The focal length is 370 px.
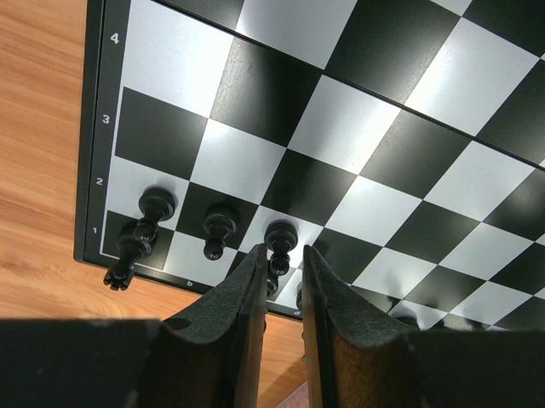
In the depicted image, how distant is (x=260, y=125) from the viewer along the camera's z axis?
139 mm

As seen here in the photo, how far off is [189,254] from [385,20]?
0.442 ft

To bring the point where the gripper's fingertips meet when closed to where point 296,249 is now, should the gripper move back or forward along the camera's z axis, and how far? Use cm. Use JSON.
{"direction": "forward", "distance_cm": 3.0}

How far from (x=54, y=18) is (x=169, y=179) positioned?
2.78 inches

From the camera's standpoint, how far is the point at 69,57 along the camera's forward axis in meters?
0.144

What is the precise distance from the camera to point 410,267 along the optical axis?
183 mm

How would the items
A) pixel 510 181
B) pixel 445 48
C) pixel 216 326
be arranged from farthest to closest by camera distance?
pixel 510 181 > pixel 445 48 > pixel 216 326

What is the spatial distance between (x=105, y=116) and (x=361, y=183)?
0.104m

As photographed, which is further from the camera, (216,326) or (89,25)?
(89,25)

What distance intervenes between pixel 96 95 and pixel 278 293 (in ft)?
0.423

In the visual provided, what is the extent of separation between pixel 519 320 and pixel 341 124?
0.170 metres

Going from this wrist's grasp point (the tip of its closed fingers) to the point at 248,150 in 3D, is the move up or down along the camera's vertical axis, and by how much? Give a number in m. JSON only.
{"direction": "up", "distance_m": 0.040}

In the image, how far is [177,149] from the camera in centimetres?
14.8

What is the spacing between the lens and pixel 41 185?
186mm

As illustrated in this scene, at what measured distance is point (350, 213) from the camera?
6.41 inches

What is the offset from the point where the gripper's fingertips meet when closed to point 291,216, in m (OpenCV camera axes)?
(0.004, -0.013, 0.017)

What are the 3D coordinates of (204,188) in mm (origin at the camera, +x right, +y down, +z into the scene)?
(-29, -7, 160)

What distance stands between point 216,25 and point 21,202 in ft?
0.482

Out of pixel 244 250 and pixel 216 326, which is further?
pixel 244 250

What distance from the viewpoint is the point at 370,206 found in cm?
16.0

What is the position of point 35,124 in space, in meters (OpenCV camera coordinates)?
(-0.103, -0.035, 0.164)

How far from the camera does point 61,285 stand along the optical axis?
23.7 cm

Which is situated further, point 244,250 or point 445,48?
point 244,250

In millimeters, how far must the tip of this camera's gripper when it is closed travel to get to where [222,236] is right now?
29

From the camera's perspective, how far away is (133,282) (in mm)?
231

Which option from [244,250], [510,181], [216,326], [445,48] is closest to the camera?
[216,326]

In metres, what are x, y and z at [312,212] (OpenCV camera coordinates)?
(0.018, 0.004, 0.164)
